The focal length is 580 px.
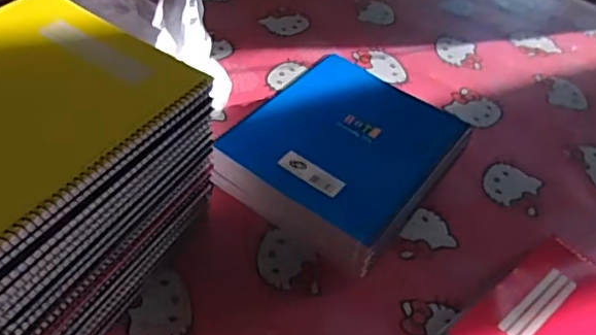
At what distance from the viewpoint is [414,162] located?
0.657 metres

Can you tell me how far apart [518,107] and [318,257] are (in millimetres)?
423

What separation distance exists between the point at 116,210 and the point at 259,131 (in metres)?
0.246

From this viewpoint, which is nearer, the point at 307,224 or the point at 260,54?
the point at 307,224

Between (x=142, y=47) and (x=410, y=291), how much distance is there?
356 mm

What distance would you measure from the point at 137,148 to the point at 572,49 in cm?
83.3

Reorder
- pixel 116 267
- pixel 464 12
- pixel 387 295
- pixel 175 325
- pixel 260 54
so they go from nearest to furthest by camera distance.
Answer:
pixel 116 267
pixel 175 325
pixel 387 295
pixel 260 54
pixel 464 12

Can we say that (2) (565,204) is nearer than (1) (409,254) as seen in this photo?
No

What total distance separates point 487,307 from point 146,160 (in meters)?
0.372

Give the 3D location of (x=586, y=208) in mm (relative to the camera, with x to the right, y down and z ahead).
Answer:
(345, 50, 738)

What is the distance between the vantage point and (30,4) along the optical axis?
49.9 centimetres

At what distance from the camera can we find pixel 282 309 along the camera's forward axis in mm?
561

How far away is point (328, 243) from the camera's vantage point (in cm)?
62.4

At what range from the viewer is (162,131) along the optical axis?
1.421ft

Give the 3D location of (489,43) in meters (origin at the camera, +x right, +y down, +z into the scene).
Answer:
(0.306, -0.200, 0.977)

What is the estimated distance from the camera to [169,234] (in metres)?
0.544

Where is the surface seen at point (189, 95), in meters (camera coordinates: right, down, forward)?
(-0.088, -0.058, 0.459)

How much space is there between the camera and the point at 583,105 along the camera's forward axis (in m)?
0.900

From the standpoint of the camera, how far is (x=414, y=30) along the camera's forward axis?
0.969m

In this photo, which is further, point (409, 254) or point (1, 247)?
point (409, 254)

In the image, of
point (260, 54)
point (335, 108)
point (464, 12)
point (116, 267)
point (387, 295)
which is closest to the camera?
point (116, 267)

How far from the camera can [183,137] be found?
0.477 metres

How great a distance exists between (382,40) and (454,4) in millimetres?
192
